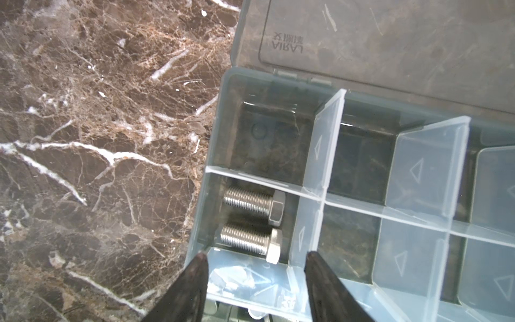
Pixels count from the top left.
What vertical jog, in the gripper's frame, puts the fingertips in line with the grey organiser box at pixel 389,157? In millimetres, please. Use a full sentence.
The end-effector-frame vertical offset from the gripper line to the grey organiser box at pixel 389,157 comes out to 19 mm up.
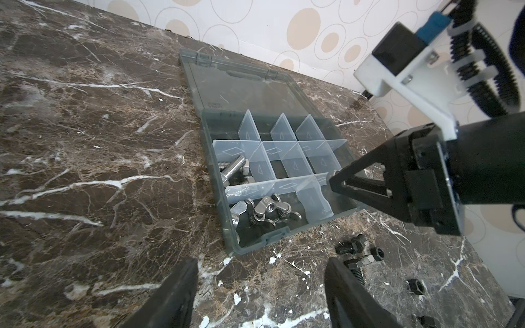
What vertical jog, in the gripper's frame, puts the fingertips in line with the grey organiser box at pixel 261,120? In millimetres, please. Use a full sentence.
The end-effector-frame vertical offset from the gripper line to the grey organiser box at pixel 261,120 comes out to 1 mm up.
